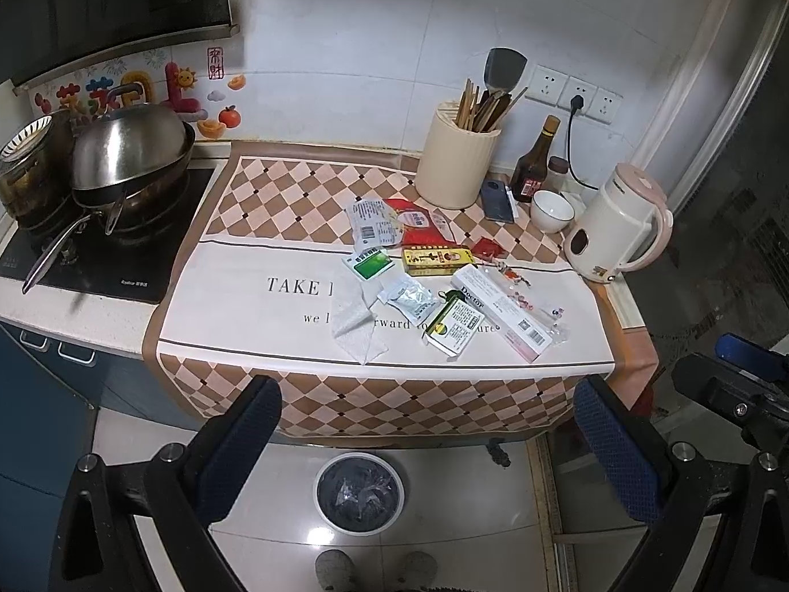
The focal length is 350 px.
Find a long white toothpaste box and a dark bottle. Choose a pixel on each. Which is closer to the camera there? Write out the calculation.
Long white toothpaste box: at (521, 330), depth ≈ 57.8 cm
Dark bottle: at (531, 172), depth ≈ 81.2 cm
Compare the depths: 57.8 < 81.2
Closer: long white toothpaste box
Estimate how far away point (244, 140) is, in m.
0.756
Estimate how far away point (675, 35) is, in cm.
55.2
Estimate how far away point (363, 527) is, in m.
0.794
